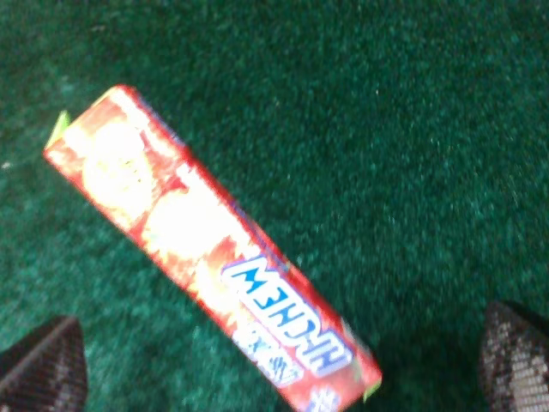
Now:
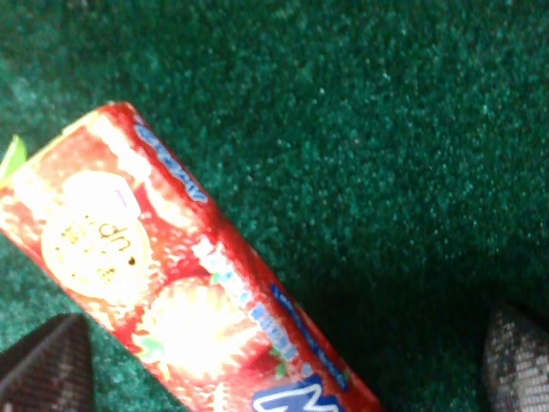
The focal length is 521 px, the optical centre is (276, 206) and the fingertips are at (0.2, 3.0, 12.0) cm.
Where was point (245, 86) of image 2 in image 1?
[204, 73]
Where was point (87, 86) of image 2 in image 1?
[105, 80]
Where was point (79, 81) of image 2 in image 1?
[100, 77]
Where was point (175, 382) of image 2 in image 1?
[170, 266]
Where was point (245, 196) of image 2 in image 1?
[211, 145]
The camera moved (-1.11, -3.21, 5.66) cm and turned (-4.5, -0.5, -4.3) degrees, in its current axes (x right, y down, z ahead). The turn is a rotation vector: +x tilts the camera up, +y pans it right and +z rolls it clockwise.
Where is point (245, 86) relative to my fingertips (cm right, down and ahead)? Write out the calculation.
In image 1: (204, 73)
Lens distortion: small
Without the rotation = (204, 73) rotated by (4.5, 0.5, 4.3) degrees = (219, 24)
Disparity in y = 24 - 86 = -62 px
Pixels from centre = 24 - 206 = -182 px
Depth = (focal length * move down - pixels from centre * move ahead) / disparity = (521 * (-3.21) - (-182) * 5.66) / (-62) = (-1672.41 - (-1030.12)) / (-62) = -642.29 / (-62) = 10.4 cm
Right of the camera = (x - centre x) * depth / focal length = (245 - 276) * 10.4 / 521 = -0.6 cm
Down from the camera = (y - centre y) * depth / focal length = (86 - 206) * 10.4 / 521 = -2.4 cm
From the fingertips = (right, down, depth) - fingertips = (-0.6, -2.4, 10.4) - (0.2, 3.0, 12.0) = (-0.8, -5.4, -1.6) cm
If I closed now, would that point be between the fingertips? no
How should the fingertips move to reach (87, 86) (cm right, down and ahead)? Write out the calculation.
In image 1: (105, 80)
Lens distortion: small
Without the rotation = (105, 80) rotated by (4.5, 0.5, 4.3) degrees = (118, 24)
Disparity in y = 24 - 86 = -62 px
Pixels from centre = 24 - 206 = -182 px
Depth = (focal length * move down - pixels from centre * move ahead) / disparity = (521 * (-3.21) - (-182) * 5.66) / (-62) = (-1672.41 - (-1030.12)) / (-62) = -642.29 / (-62) = 10.4 cm
Right of the camera = (x - centre x) * depth / focal length = (87 - 276) * 10.4 / 521 = -3.8 cm
Down from the camera = (y - centre y) * depth / focal length = (86 - 206) * 10.4 / 521 = -2.4 cm
From the fingertips = (right, down, depth) - fingertips = (-3.8, -2.4, 10.4) - (0.2, 3.0, 12.0) = (-4.0, -5.4, -1.6) cm
If I closed now, would that point be between the fingertips? no
